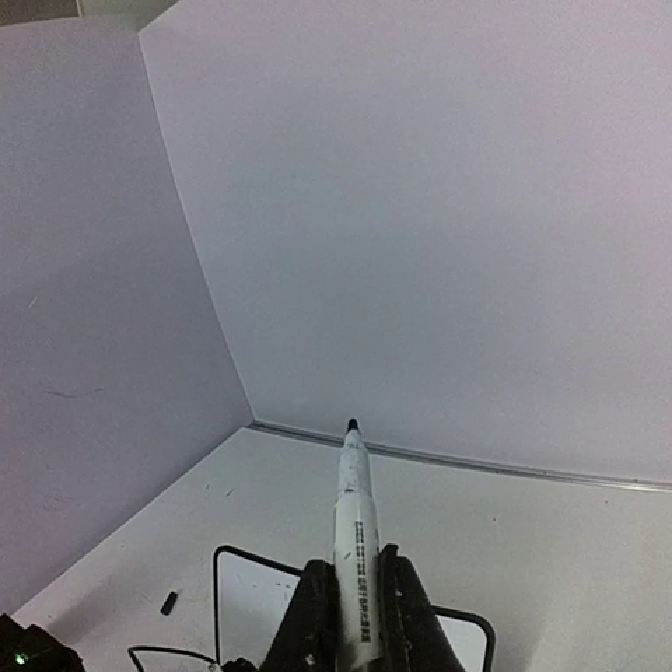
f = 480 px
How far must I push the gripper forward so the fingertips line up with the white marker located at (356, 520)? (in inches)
0.5 in

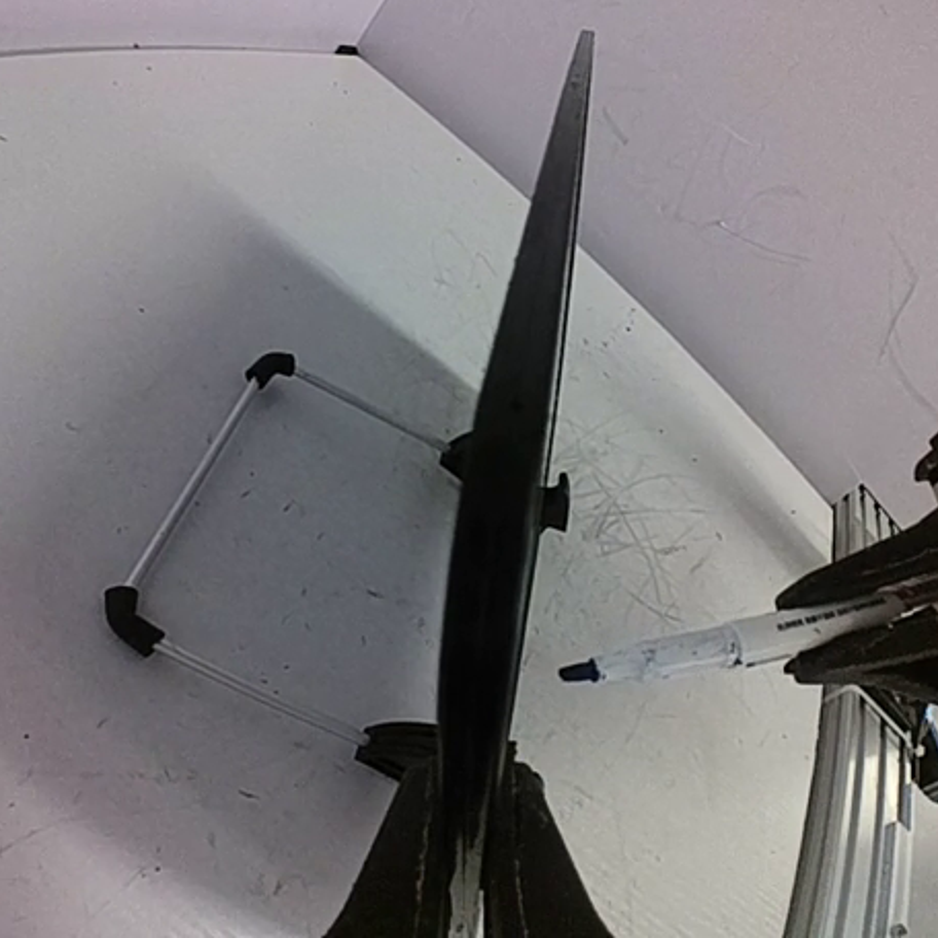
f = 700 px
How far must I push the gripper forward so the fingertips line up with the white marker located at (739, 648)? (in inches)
1.4 in

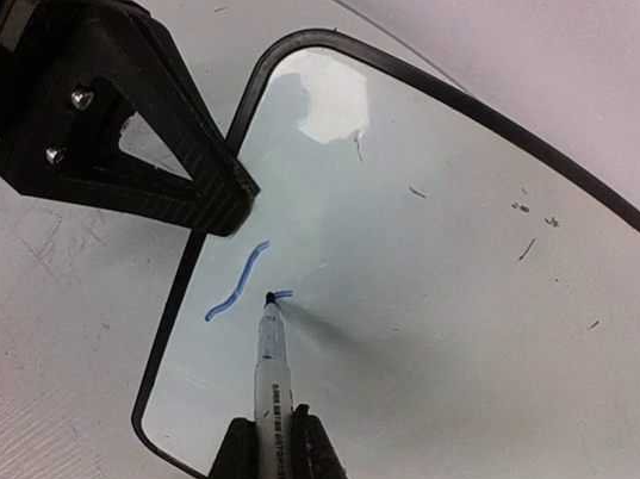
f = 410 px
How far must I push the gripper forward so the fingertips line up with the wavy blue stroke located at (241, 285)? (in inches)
2.1 in

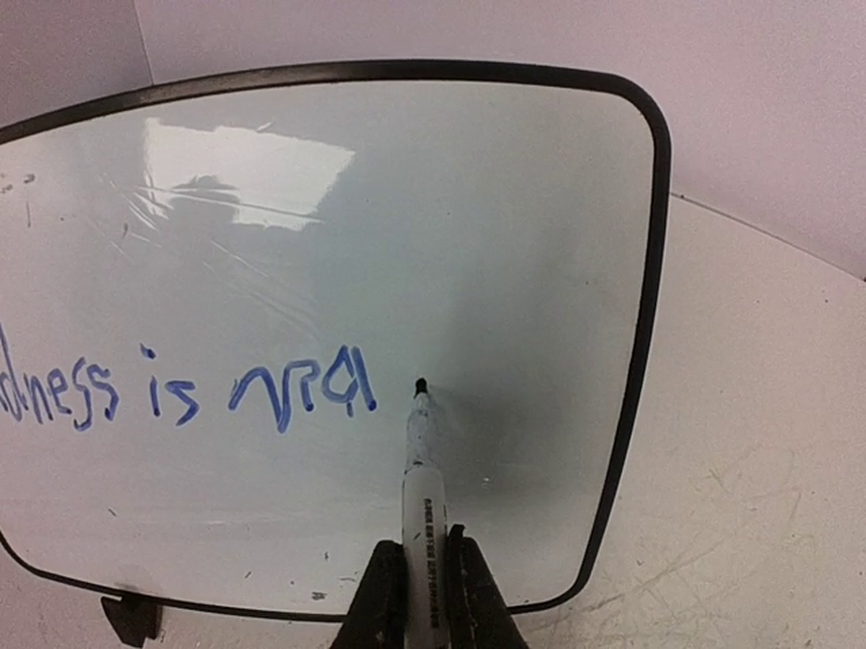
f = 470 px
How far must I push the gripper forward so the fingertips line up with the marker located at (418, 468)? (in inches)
0.7 in

